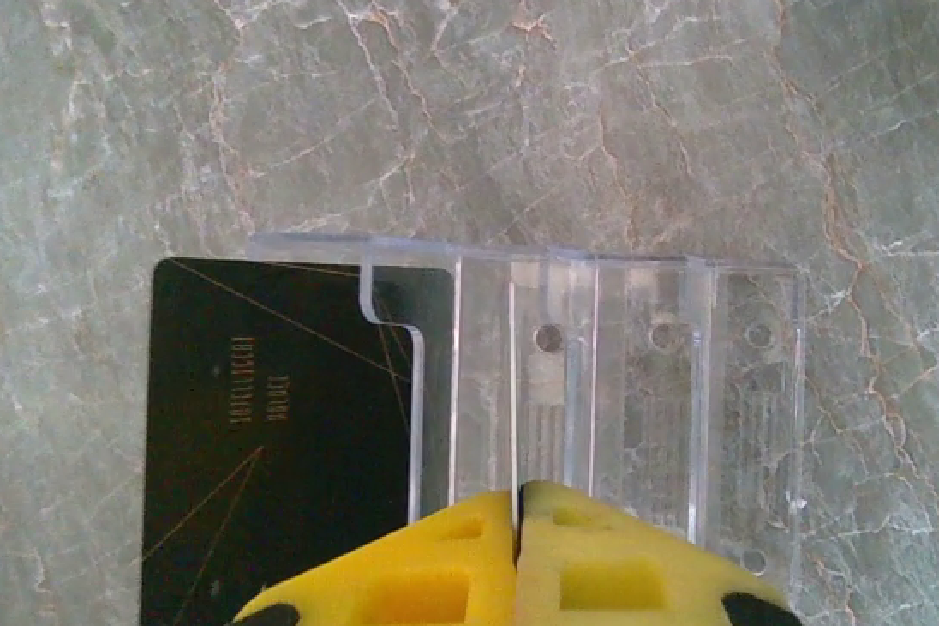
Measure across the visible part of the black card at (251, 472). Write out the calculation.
True size ≈ 4.4 cm
Edge pixels: (145, 468), (406, 478)
Size in pixels = √((406 - 145)² + (478 - 468)²) = 261 px
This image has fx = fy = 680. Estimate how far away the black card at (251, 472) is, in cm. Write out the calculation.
Distance = focal length · true size / size in pixels = 680 · 4.4 / 261 = 11.5 cm
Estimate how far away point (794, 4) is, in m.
0.185
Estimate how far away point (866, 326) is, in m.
0.178
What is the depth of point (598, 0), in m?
0.200
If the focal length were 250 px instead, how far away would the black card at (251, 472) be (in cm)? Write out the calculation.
Distance = focal length · true size / size in pixels = 250 · 4.4 / 261 = 4.2 cm
